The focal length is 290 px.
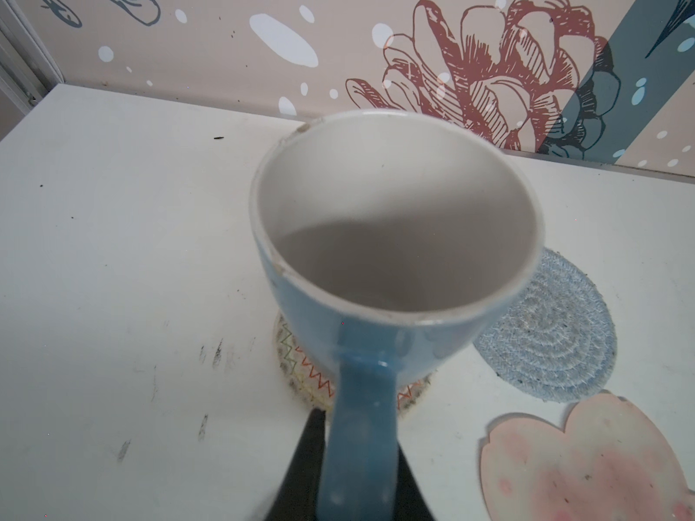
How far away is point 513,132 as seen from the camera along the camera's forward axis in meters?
0.312

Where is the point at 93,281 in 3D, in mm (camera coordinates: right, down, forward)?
(-171, 13, 197)

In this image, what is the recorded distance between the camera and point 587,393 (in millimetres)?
187

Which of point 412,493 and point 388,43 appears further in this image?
point 388,43

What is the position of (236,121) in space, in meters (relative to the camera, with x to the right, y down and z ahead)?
(-0.107, -0.126, 0.280)

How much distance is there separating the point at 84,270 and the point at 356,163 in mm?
208

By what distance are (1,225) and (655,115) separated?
56.9 centimetres

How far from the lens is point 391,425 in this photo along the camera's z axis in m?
0.063

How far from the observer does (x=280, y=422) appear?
168 mm

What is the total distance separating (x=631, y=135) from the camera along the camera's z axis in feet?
0.993

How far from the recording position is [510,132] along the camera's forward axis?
313 millimetres

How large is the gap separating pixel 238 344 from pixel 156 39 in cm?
28.7

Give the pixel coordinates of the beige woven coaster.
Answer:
(307, 372)

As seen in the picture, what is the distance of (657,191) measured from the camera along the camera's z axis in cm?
28.4

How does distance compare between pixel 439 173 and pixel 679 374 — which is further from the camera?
pixel 679 374

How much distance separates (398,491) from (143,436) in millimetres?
162

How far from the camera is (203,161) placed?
25.4 centimetres

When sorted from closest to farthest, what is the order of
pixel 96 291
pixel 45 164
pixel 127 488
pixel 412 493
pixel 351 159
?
pixel 412 493, pixel 351 159, pixel 127 488, pixel 96 291, pixel 45 164
